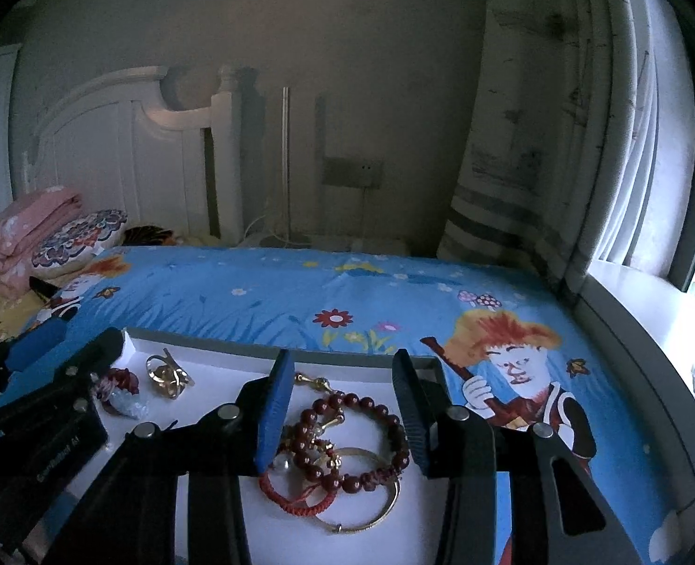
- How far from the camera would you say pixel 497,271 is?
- 17.4 inches
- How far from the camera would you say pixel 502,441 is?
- 2.6 inches
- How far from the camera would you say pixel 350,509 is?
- 5.4 inches
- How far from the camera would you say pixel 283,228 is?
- 34.5 inches
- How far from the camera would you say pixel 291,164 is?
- 32.2 inches
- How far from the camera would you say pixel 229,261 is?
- 16.0 inches
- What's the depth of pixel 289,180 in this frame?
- 31.5 inches
